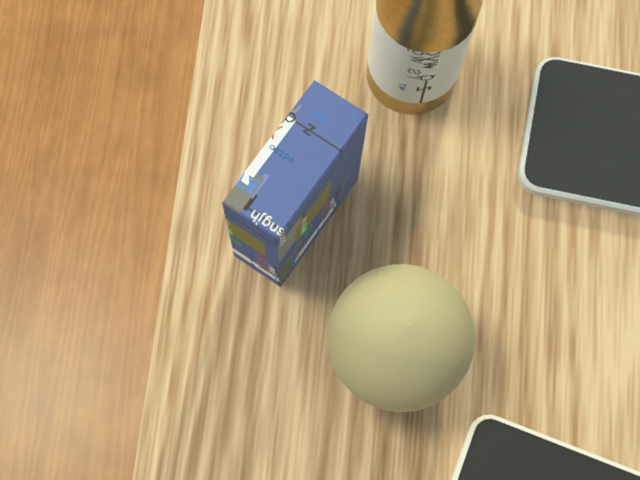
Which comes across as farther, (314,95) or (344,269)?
(344,269)

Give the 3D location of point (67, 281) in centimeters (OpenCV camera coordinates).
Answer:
(-30.3, 5.0, 124.0)

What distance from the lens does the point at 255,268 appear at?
50.6cm

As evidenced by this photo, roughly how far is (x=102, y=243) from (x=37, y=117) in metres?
0.188

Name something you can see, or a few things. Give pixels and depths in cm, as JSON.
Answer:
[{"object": "box", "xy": [296, 183], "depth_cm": 43.4}]

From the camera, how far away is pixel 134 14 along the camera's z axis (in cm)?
134.2

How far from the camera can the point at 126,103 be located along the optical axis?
130.7cm

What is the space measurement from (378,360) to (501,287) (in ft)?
0.332

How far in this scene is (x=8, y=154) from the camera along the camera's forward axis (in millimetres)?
1284

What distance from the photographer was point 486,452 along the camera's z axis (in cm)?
48.0

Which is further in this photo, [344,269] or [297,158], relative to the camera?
[344,269]

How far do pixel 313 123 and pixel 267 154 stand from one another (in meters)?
0.024

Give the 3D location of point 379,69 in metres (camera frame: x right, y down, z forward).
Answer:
(0.029, -0.084, 0.507)

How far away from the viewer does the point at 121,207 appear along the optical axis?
126.8cm

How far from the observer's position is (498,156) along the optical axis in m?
0.530

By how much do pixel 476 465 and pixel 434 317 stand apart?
84 mm

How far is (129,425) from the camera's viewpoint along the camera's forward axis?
1193mm

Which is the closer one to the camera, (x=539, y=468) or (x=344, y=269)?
(x=539, y=468)
